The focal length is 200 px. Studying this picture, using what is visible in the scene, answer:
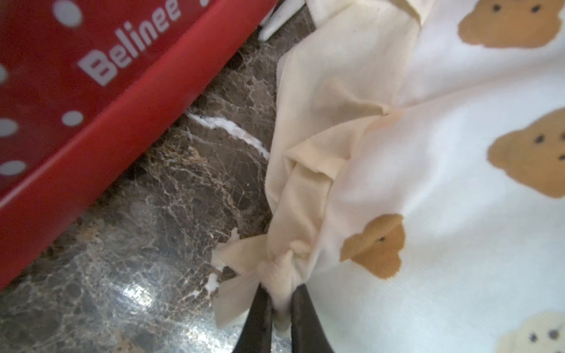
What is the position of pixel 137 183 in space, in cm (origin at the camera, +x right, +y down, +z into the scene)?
(-8.6, 0.4, 11.8)

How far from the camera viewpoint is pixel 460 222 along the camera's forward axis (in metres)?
0.078

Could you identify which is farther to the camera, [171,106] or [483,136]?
[171,106]

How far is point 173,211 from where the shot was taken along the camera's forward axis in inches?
4.78

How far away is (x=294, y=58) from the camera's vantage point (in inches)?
5.31

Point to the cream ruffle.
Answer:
[306, 184]

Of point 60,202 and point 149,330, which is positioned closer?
point 60,202

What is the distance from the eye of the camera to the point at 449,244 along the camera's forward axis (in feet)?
0.258

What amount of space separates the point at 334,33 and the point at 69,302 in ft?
0.708

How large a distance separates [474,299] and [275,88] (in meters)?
0.146

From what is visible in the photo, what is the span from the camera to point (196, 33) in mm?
94

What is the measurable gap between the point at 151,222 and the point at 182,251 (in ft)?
0.080

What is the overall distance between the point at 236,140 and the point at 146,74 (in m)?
0.059

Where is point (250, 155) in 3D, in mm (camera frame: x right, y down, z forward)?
(-20, -13, 135)

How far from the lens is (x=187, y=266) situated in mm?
120

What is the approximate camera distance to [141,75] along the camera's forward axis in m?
0.084

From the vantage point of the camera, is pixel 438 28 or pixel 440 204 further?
pixel 438 28

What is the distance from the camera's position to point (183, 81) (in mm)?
100
